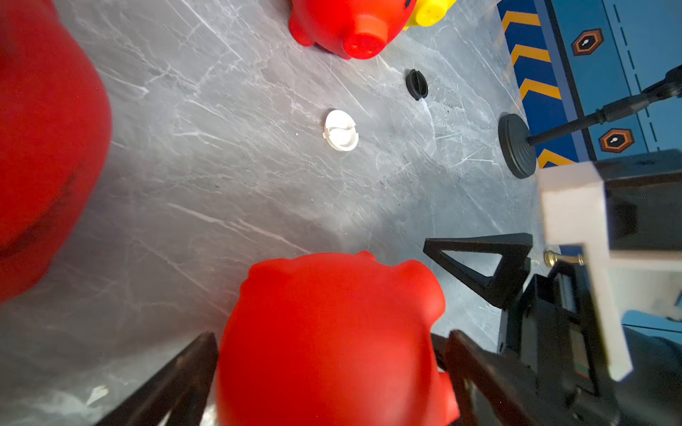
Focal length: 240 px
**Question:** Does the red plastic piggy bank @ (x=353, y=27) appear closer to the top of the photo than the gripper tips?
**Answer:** Yes

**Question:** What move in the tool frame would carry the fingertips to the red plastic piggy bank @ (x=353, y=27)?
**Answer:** 0.6 inches right / 4.7 inches up / 5.7 inches forward

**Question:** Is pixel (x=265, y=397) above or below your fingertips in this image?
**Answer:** Below

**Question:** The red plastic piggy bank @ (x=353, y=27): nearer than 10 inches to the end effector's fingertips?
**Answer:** Yes

